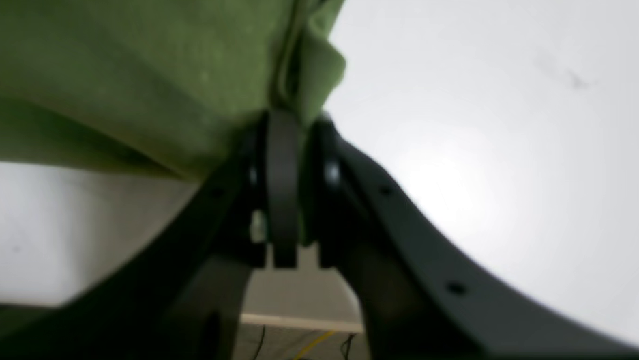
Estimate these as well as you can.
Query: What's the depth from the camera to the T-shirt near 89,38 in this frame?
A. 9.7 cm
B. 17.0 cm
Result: A. 9.7 cm
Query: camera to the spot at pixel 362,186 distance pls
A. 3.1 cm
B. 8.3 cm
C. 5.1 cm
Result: B. 8.3 cm
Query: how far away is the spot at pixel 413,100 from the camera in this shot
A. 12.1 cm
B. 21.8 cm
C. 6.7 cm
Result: A. 12.1 cm
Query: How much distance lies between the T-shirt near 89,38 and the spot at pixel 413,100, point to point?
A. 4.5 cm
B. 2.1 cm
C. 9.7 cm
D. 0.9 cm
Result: C. 9.7 cm
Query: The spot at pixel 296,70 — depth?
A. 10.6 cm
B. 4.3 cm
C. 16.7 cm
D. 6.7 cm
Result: A. 10.6 cm
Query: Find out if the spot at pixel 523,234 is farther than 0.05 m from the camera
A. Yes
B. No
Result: A. Yes
